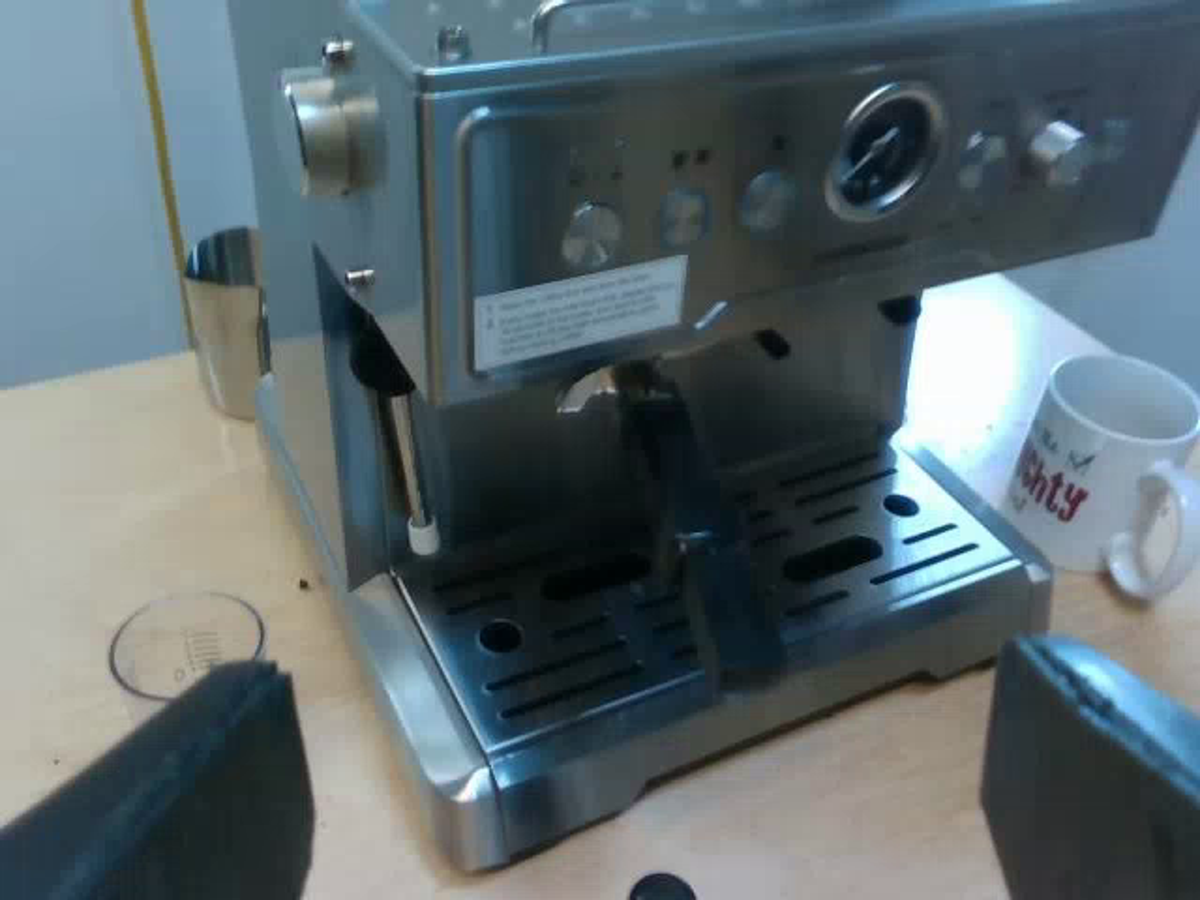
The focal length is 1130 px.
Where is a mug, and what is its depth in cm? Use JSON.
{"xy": [1080, 524], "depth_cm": 61.4}
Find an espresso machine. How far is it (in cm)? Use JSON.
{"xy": [602, 254], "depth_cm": 32.6}
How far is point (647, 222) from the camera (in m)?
0.327
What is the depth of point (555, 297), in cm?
32.7
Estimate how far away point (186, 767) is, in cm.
9.2
